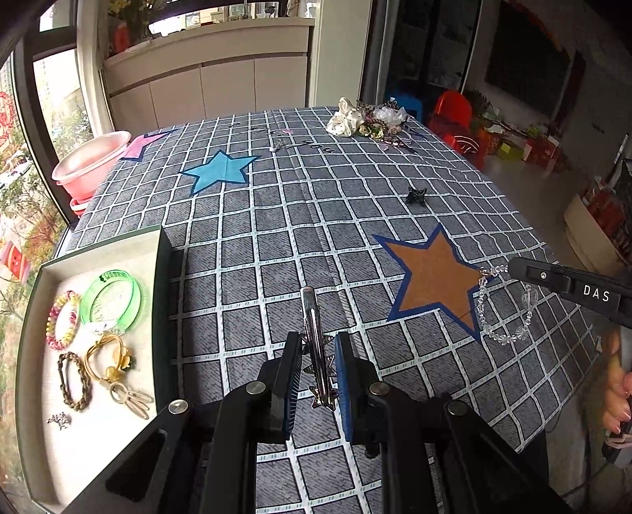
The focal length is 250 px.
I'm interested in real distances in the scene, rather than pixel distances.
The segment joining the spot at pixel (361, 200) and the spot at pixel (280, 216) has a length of 10.8 centimetres.
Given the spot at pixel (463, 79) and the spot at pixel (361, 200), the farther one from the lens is the spot at pixel (463, 79).
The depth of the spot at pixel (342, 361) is 9.2 centimetres.
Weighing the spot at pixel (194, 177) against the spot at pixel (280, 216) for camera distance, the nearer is the spot at pixel (280, 216).
